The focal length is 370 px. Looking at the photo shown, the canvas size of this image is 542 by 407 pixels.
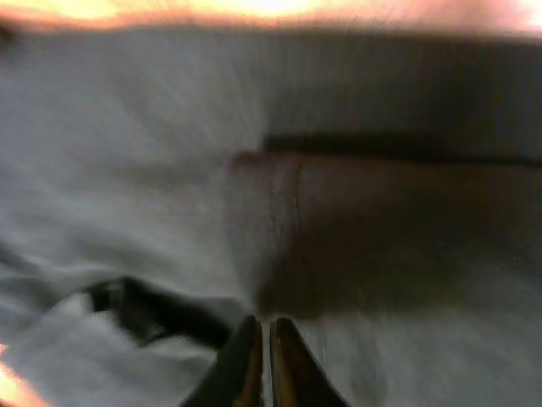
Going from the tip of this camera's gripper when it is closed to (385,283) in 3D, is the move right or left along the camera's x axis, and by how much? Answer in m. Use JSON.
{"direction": "right", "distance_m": 0.038}

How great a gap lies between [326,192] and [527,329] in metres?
0.069

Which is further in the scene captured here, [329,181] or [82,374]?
[82,374]

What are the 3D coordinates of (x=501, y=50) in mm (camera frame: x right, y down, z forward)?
(53, -35, 85)

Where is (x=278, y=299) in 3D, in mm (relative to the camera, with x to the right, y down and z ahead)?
(3, 34, 132)

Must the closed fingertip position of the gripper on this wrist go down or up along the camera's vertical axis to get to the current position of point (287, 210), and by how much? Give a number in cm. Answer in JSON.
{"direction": "up", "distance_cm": 3.2}

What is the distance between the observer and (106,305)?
0.158 meters

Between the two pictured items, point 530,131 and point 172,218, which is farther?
point 172,218

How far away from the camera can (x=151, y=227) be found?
140 millimetres

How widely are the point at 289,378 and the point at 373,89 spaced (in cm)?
7.4

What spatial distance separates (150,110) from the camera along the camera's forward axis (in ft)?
0.404

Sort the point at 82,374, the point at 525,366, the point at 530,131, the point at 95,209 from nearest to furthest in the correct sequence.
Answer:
1. the point at 530,131
2. the point at 525,366
3. the point at 95,209
4. the point at 82,374

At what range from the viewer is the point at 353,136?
4.10 inches

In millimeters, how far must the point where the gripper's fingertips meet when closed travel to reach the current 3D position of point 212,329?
60

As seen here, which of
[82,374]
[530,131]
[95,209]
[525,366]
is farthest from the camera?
[82,374]

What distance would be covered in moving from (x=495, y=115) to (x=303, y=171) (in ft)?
0.170

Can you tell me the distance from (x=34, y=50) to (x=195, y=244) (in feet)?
0.317

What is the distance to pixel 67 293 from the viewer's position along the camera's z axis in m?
0.180

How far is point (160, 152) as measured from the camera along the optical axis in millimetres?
127

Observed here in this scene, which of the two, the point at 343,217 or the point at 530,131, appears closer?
the point at 530,131

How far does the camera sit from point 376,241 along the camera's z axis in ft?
0.366

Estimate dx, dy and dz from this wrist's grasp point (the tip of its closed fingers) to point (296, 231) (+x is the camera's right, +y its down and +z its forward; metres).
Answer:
(0.010, -0.025, 0.025)

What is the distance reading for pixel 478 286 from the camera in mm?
106

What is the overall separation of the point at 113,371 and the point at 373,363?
118mm

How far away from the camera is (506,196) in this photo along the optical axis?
9.4 centimetres

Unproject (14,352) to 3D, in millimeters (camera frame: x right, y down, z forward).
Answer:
(-136, 79, 191)

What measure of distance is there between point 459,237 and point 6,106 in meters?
0.178
